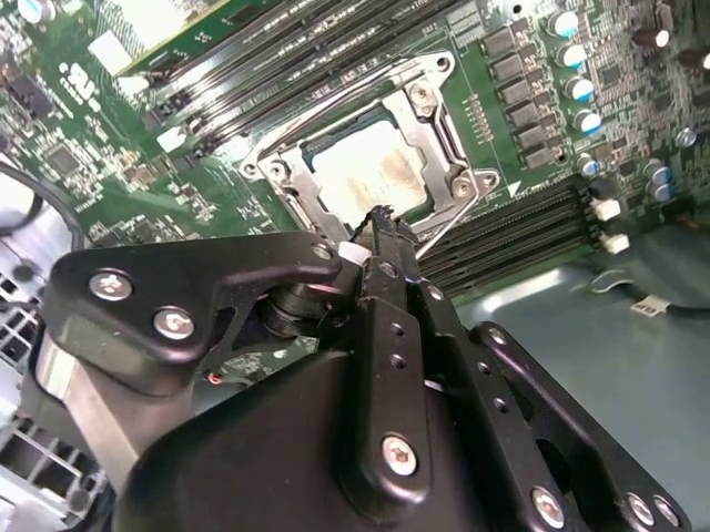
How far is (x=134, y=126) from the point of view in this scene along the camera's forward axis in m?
0.19

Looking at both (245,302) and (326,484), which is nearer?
(326,484)

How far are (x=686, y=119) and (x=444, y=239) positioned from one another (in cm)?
11.3

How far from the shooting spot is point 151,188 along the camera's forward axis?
207mm

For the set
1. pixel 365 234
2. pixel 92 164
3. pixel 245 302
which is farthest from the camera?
pixel 92 164

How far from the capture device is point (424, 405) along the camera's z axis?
74mm

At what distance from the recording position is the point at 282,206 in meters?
0.21

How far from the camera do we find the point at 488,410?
7.9 centimetres

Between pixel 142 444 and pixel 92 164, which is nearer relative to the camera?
pixel 142 444

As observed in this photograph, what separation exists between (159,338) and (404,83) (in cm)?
14.7

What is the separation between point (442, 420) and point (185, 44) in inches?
5.81

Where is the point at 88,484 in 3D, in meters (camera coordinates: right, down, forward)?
(-0.144, 0.120, 0.236)

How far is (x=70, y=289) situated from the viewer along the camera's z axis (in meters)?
0.07

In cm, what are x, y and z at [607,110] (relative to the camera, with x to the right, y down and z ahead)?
(10.7, -6.5, 18.3)

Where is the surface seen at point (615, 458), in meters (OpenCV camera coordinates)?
(0.053, 0.039, 0.087)

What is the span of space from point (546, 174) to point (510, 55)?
0.190ft

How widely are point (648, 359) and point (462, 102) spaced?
0.419 feet

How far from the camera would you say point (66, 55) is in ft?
0.58

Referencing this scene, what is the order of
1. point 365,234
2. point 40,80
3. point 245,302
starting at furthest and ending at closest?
point 40,80 > point 365,234 > point 245,302

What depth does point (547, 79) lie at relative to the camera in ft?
0.58

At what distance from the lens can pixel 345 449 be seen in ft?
0.21

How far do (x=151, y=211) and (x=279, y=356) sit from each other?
0.11 m
